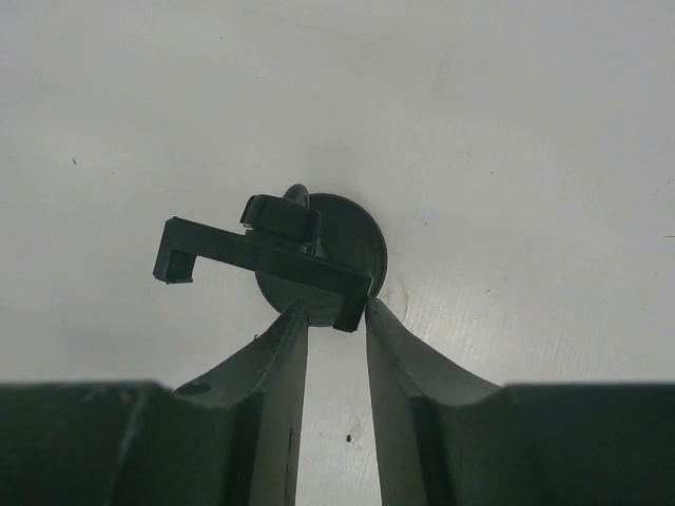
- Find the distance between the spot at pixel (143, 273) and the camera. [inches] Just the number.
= 14.1
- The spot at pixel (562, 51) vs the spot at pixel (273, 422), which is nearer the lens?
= spot at pixel (273, 422)
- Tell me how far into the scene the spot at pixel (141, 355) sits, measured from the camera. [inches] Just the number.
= 14.0
